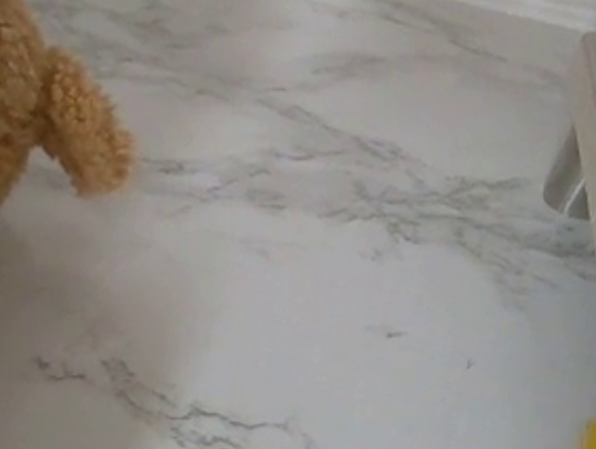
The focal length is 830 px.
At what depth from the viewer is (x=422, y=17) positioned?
46.0 centimetres

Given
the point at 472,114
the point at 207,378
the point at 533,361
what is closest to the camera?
the point at 207,378

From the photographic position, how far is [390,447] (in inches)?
9.30

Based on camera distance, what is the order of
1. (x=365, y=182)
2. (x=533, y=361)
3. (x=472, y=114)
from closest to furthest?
(x=533, y=361) < (x=365, y=182) < (x=472, y=114)

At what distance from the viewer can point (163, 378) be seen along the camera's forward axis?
0.779 feet

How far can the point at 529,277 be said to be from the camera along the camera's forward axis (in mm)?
305

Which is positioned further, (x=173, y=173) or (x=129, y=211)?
(x=173, y=173)

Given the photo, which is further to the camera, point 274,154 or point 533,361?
point 274,154

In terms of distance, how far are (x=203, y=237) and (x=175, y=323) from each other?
0.139ft

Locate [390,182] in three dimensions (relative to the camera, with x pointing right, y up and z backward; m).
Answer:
(0.036, 0.017, -0.334)

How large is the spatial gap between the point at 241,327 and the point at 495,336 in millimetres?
85

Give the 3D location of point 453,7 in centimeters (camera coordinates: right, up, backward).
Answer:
(8.9, 12.5, -47.8)

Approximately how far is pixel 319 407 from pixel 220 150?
12.5 centimetres

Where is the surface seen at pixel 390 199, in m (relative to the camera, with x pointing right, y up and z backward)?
(0.035, 0.010, -0.325)

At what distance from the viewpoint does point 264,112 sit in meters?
0.36

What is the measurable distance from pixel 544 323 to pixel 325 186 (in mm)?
94

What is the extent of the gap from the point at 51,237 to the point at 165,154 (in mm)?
65

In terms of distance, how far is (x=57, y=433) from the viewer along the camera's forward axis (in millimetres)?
217

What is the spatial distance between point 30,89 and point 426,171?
0.17 m

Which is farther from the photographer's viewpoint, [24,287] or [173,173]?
[173,173]

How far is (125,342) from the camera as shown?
245mm

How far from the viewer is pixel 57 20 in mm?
386

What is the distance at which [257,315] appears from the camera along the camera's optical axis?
0.26m
